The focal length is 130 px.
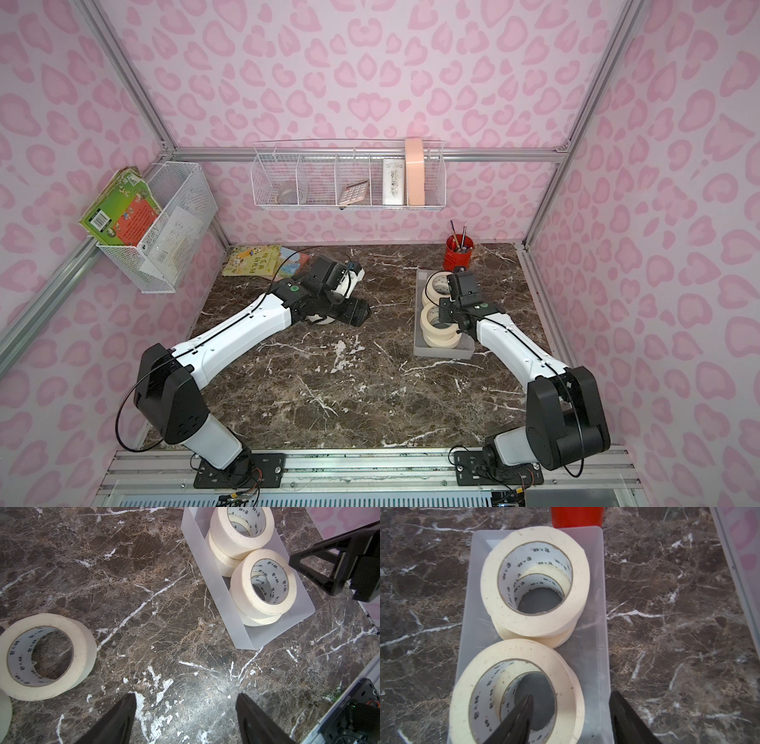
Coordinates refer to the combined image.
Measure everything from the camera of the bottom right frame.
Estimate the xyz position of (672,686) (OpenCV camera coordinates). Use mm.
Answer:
(150, 81, 191)

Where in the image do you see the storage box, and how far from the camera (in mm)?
[595, 622], 208 mm

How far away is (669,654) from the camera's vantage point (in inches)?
7.82

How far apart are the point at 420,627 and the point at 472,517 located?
0.672ft

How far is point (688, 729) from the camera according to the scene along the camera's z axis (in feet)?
0.59

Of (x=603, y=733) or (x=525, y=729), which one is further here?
(x=603, y=733)

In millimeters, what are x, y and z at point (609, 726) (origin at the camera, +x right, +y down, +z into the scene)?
(55, 125, 176)

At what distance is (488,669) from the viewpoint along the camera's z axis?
12.5 centimetres

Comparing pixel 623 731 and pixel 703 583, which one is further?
pixel 703 583

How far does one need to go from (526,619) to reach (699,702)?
25.6 cm

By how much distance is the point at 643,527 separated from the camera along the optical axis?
23.7 cm

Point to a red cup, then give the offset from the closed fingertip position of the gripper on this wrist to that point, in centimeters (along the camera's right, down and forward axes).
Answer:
(577,517), offset (1.3, -20.0, 10.0)

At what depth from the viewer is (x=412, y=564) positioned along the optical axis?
0.24m

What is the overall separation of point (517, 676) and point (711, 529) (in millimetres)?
386

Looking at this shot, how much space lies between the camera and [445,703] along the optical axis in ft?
0.64

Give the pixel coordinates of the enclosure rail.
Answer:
(733, 558)

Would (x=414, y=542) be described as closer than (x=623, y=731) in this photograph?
No

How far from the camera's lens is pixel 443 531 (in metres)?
0.25

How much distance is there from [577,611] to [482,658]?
3.99 inches

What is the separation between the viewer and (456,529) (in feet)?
0.81
